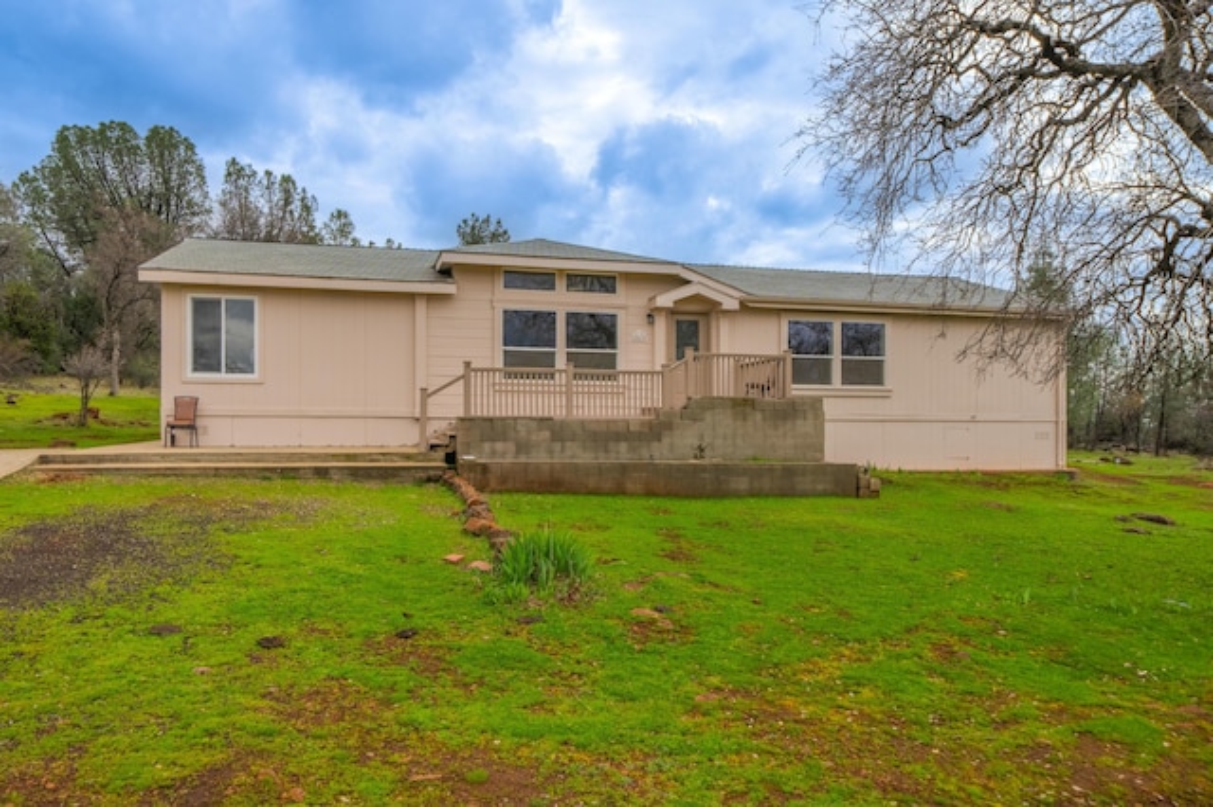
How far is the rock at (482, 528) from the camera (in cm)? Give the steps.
Edge pixels: (463, 527), (500, 527)
Actual span: about 36.4 cm
Span in pixels = 500 - 463 = 37 px
Focal length: about 700 px
Distance = focal length * actual span / span in pixels = 700 * 36.4 / 37 = 688.6 cm
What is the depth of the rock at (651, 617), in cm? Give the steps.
Edge pixels: (630, 613), (673, 624)
Actual span: about 30.2 cm
Span in pixels = sqrt((673 - 630)^2 + (624 - 613)^2) = 44 px
Distance = focal length * actual span / span in pixels = 700 * 30.2 / 44 = 480.5 cm
